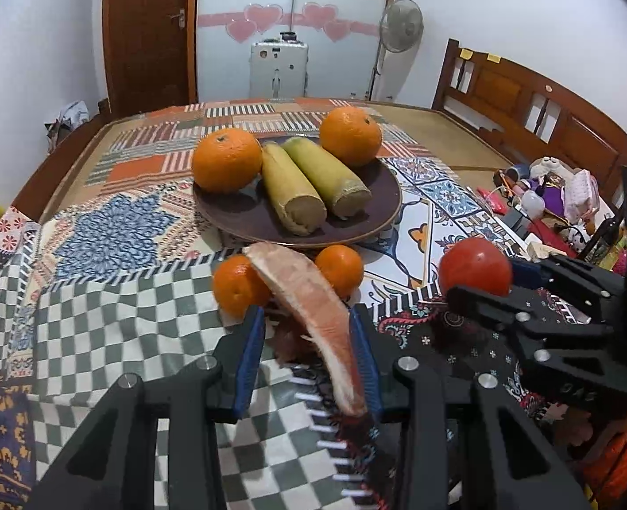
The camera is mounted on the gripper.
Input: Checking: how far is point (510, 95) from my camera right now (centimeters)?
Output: 91.8 cm
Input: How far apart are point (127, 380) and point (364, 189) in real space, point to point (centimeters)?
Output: 19.9 cm
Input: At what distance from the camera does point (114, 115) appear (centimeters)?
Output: 186.8 cm
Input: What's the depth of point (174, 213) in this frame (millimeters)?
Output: 231 mm
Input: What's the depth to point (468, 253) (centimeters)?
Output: 14.0 cm
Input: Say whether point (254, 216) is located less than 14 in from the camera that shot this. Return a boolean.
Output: true
